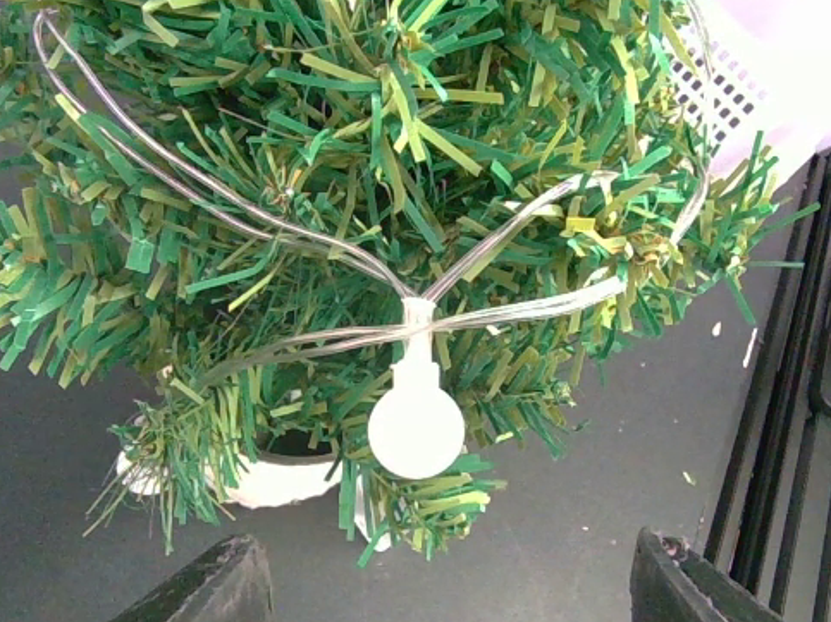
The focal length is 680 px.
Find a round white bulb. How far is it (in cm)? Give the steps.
Position in the image: (417, 425)
Endpoints: (369, 432), (463, 432)
Size in the image = 463 − 369 = 94 px
Real size ≈ 1.5 cm
Depth = focal length × real size / size in the image = 680 × 1.5 / 94 = 10.9 cm
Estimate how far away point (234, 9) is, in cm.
11.6
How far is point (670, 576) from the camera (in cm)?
7.9
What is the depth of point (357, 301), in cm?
13.1
